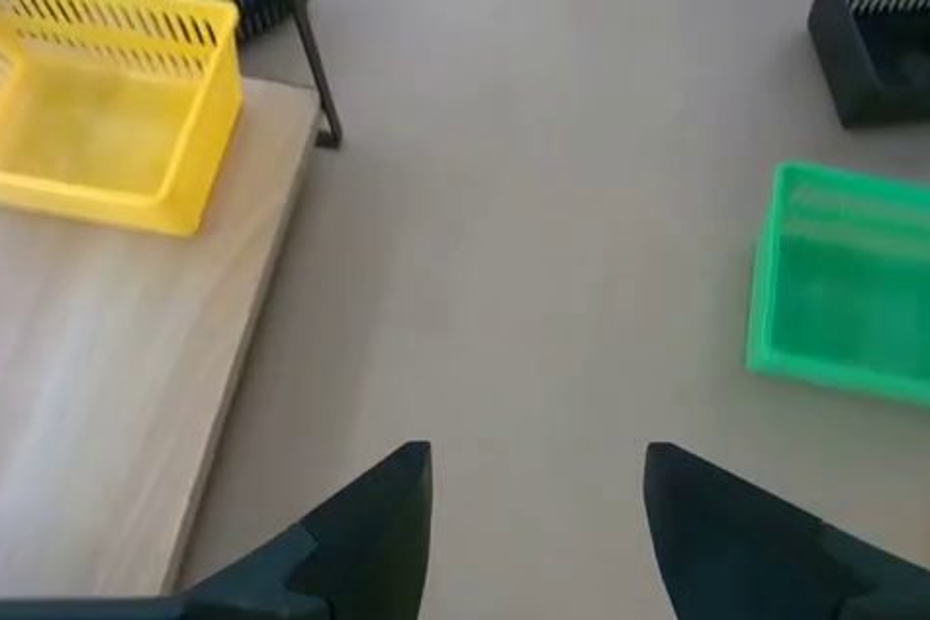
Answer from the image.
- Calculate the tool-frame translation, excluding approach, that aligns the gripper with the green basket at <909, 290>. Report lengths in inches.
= right: 9.5 and down: 1.3
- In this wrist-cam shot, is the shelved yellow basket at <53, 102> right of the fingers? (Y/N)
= N.
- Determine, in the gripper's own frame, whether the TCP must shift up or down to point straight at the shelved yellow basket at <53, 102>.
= up
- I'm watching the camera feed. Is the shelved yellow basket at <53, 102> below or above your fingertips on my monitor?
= Above.
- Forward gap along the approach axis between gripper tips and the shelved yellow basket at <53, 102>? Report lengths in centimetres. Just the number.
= 27.0
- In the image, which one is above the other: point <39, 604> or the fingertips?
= The fingertips.
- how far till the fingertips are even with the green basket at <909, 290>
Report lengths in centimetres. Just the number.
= 26.8
